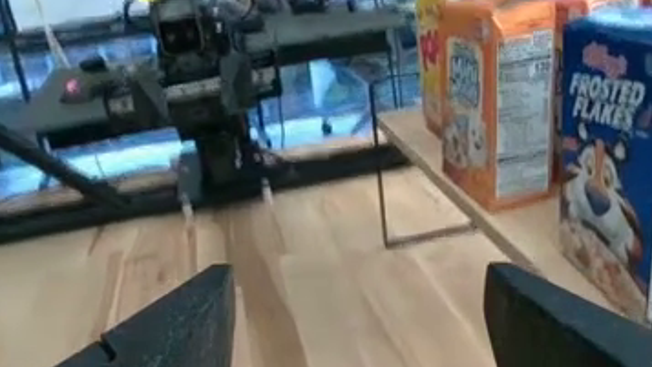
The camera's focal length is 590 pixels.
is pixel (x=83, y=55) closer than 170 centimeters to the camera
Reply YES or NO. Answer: NO.
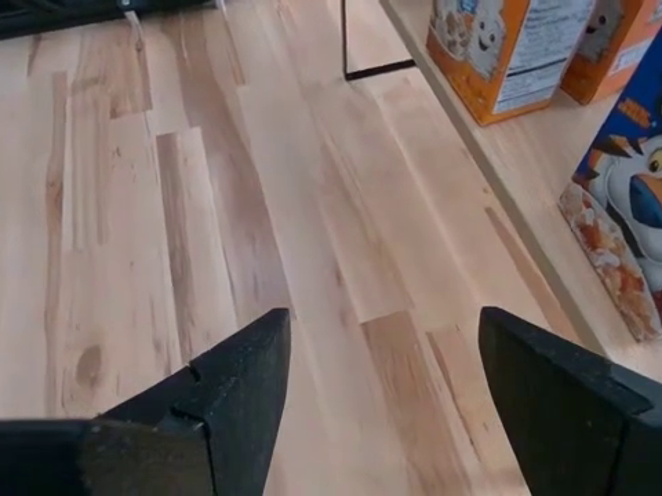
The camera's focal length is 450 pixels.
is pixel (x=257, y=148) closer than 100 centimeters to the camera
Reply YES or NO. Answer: YES.
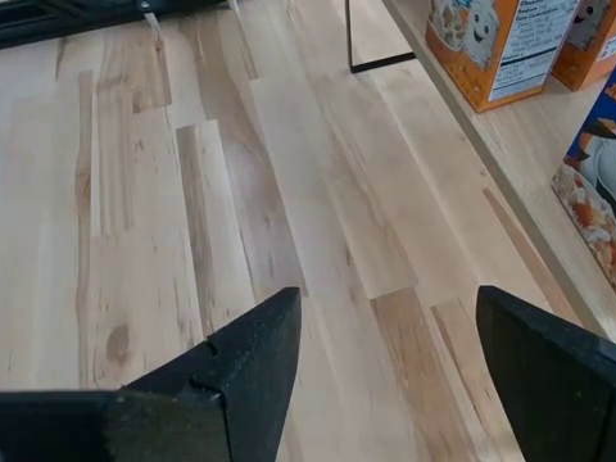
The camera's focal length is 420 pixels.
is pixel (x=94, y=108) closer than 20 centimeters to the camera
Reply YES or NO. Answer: NO.
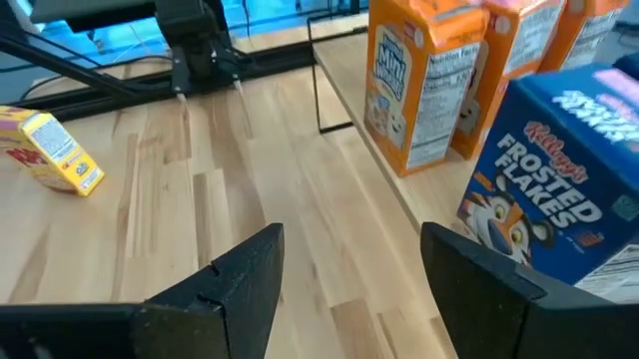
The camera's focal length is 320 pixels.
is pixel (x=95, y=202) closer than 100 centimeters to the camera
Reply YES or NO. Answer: YES.
